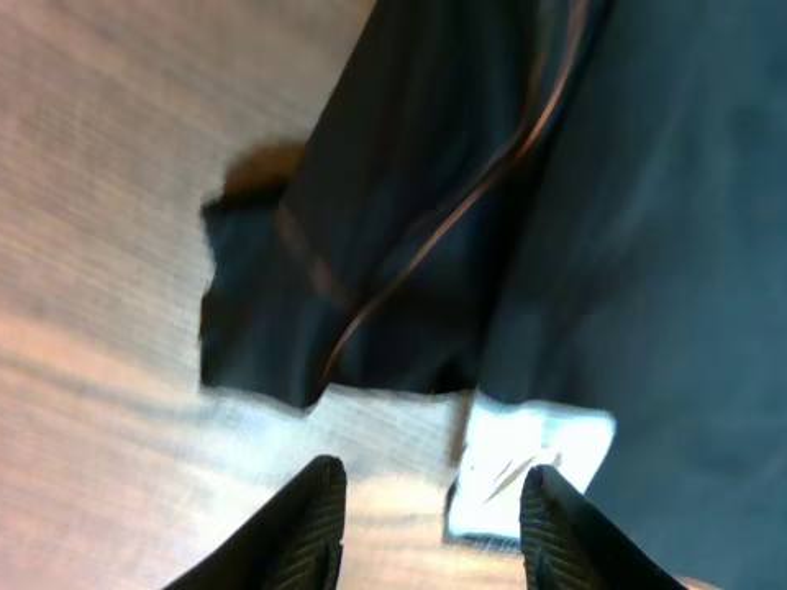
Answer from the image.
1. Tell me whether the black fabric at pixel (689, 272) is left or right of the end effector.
right
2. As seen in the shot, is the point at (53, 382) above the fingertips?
yes
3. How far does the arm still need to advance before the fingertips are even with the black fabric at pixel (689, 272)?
3 cm
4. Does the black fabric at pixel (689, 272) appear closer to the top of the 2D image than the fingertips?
yes
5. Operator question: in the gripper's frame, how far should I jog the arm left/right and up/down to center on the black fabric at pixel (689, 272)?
right by 5 cm, up by 3 cm
